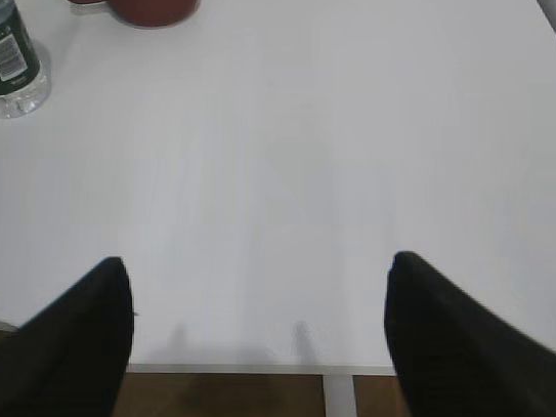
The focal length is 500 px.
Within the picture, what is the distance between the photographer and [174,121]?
36.8 centimetres

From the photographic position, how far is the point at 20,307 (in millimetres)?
282

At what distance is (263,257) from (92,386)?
0.212m

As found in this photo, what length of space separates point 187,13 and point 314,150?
18.5 centimetres

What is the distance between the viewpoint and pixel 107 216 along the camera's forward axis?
0.318 meters

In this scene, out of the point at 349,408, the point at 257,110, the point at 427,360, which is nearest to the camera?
the point at 427,360

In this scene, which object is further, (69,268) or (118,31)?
(118,31)

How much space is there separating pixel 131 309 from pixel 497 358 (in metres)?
0.079

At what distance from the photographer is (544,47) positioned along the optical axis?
433mm

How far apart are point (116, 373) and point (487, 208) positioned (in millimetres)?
286

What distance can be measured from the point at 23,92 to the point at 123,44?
0.328ft

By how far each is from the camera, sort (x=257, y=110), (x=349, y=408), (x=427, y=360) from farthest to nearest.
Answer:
(x=257, y=110) > (x=349, y=408) > (x=427, y=360)

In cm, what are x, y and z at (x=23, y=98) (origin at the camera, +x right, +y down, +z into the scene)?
(-18.1, -7.8, 35.2)

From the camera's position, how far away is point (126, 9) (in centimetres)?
41.3

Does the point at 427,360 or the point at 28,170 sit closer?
the point at 427,360

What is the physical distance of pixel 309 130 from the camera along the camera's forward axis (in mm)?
368

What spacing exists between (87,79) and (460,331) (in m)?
0.372

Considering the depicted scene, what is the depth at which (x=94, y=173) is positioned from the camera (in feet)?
1.107

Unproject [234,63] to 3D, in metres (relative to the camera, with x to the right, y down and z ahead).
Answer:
(-0.035, -0.119, 0.407)

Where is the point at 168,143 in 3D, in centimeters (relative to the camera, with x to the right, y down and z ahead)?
(-7.8, -4.6, 35.5)

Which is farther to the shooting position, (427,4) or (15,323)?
(427,4)

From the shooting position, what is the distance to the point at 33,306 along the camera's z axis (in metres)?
0.283

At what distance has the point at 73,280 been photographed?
0.960 feet
